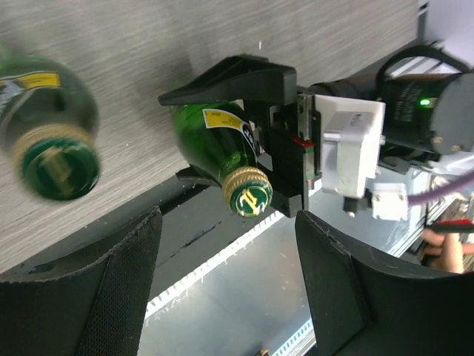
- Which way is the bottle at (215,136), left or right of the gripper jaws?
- left
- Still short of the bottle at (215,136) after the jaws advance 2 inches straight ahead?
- yep
